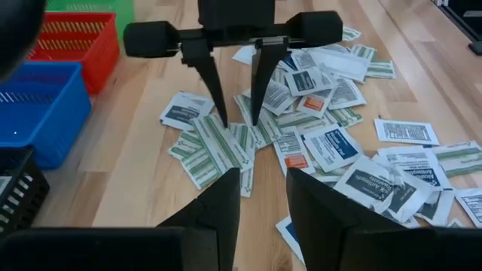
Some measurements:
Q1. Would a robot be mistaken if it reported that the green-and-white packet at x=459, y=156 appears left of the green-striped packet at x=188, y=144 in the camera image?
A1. Yes

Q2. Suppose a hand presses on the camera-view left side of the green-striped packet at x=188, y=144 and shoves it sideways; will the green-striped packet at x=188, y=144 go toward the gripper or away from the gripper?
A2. Toward the gripper

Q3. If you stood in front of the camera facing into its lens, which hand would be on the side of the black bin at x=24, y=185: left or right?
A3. Right

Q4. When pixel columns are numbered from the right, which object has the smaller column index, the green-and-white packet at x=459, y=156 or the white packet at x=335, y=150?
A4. The green-and-white packet

